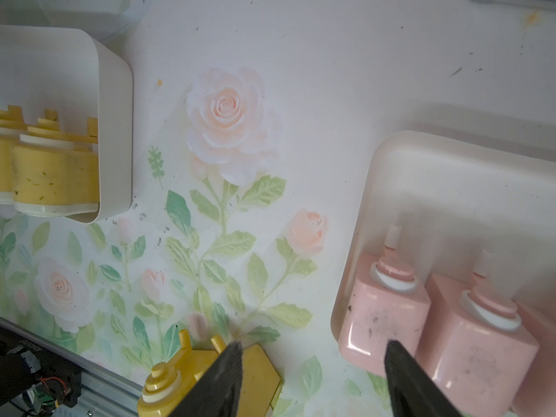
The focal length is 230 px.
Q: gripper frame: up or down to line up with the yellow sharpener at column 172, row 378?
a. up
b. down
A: b
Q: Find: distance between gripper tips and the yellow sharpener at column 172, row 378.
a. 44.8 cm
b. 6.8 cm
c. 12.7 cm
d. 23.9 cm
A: d
